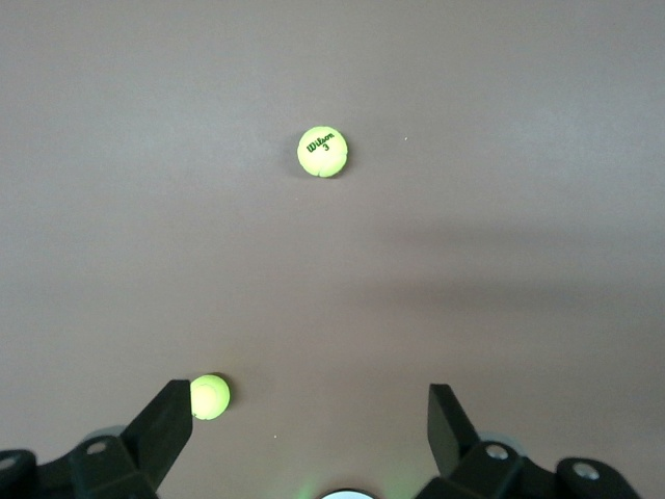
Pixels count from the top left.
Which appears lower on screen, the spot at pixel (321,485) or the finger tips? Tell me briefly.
In the picture, the spot at pixel (321,485) appears lower than the finger tips.
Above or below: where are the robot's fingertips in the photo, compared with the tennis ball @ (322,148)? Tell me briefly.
In the photo, the robot's fingertips are below the tennis ball @ (322,148).
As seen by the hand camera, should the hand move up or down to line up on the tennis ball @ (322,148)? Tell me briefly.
Up, in the camera frame.
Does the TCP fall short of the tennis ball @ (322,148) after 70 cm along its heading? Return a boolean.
False
